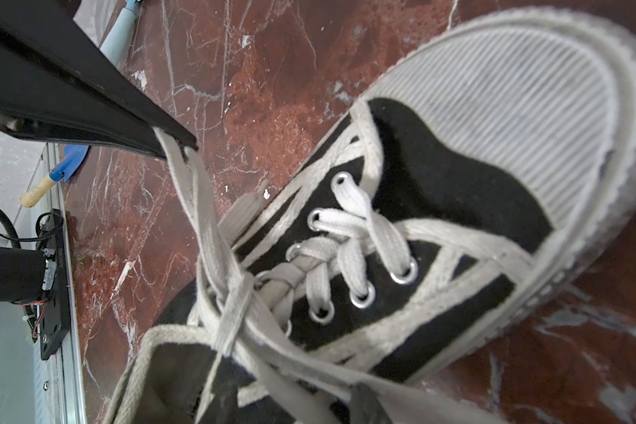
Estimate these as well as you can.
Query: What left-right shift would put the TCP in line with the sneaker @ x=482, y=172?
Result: right: 56 mm
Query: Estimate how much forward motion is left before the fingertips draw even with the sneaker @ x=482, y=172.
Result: 27 mm
